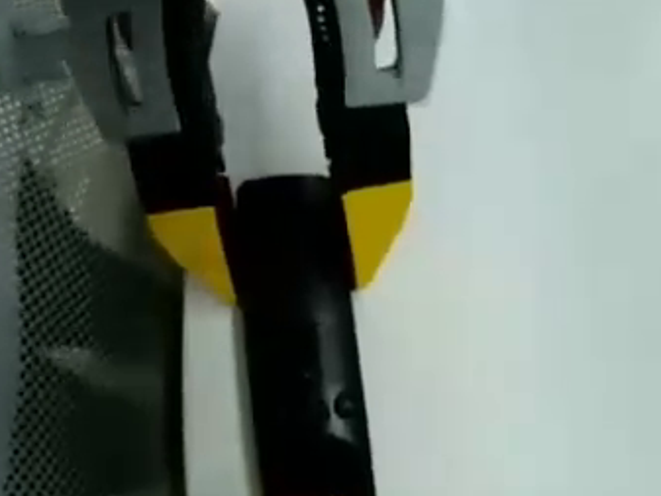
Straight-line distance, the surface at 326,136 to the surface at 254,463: 10.8 centimetres.
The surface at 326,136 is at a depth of 10.6 centimetres.
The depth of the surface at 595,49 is 21.5 centimetres.
